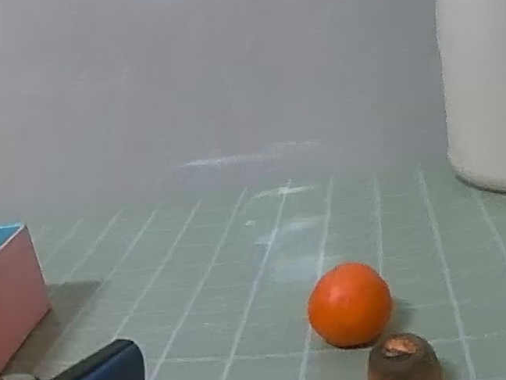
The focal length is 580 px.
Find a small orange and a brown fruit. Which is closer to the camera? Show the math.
Small orange: at (352, 304), depth ≈ 25.2 cm
Brown fruit: at (404, 371), depth ≈ 20.6 cm
Depths: 20.6 < 25.2
Closer: brown fruit
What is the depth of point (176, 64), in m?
0.524
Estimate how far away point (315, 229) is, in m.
0.403
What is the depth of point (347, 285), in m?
0.256
